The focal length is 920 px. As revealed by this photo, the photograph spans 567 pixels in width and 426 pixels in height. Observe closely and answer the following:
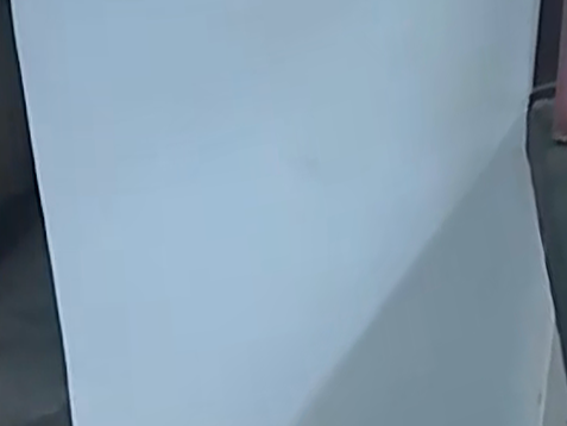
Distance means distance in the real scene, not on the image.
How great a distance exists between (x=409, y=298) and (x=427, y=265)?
56 mm

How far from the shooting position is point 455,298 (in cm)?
117.2

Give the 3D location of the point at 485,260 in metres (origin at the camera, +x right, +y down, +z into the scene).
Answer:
(0.249, 0.058, 1.125)

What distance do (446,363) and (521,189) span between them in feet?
0.959

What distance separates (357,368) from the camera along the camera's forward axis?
127.5 centimetres

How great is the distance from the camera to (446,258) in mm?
1133

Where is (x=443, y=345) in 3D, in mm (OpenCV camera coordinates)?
(214, 177, 1218)

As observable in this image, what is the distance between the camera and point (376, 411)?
1.295 m

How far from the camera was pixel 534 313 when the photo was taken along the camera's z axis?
3.746 feet

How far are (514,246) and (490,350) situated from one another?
166 mm

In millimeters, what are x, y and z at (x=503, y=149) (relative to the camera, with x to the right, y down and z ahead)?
(248, -72, 1033)

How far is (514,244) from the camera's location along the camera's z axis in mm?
1107

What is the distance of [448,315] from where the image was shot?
46.85 inches

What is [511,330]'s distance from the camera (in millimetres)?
1170

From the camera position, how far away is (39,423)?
1.659 m
